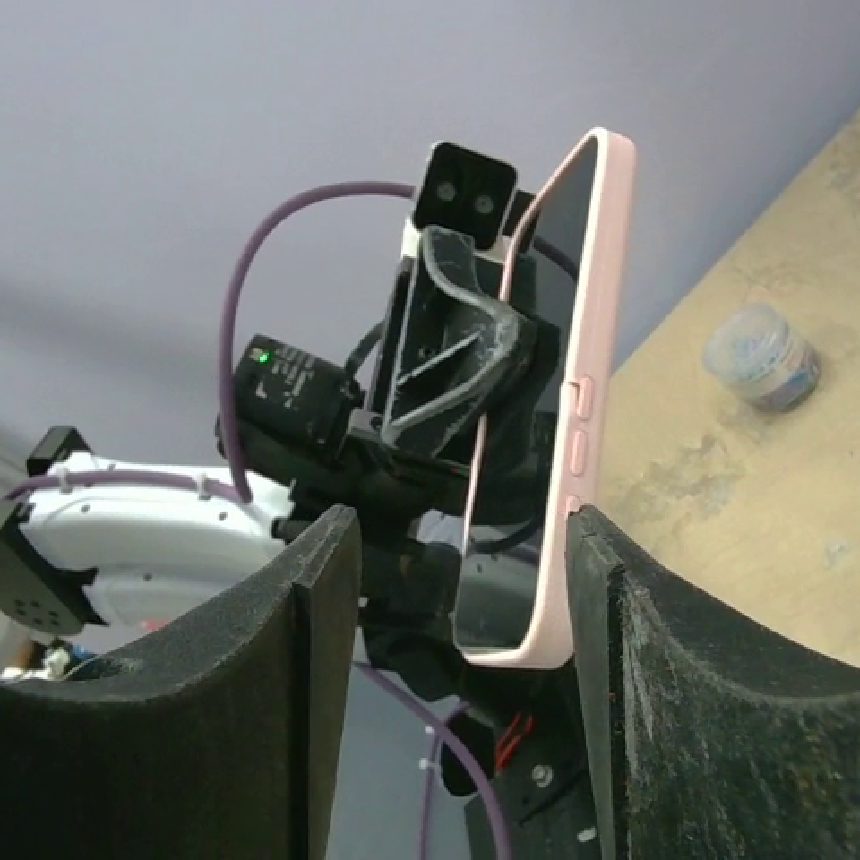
Question: i wonder if the small round container is wider than 3 cm
Return a boolean.
Answer: True

Question: Distance from camera: which is greater, the small round container or the pink phone case at (543, 653)?
Answer: The small round container.

